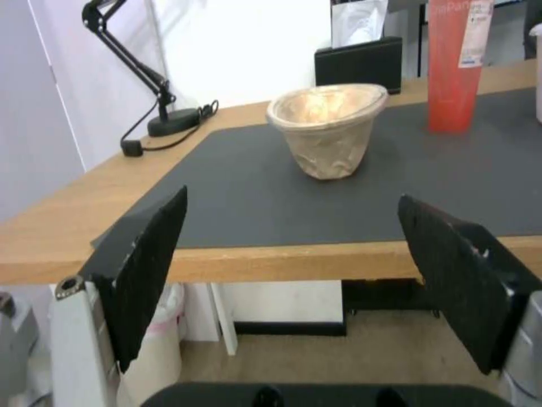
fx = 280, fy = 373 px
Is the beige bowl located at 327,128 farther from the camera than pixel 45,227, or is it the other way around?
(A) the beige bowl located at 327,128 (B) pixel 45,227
(B) pixel 45,227
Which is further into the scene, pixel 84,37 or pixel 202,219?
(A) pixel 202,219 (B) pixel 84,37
(B) pixel 84,37
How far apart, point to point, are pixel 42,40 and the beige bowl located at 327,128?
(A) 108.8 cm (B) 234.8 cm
(A) 108.8 cm
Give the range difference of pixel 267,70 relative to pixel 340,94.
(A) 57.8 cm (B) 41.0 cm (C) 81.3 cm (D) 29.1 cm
(B) 41.0 cm
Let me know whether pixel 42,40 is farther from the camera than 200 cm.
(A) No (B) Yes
(A) No
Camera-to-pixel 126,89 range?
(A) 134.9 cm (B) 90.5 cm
(B) 90.5 cm
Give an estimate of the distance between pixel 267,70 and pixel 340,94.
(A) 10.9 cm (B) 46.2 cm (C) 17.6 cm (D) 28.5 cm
(B) 46.2 cm
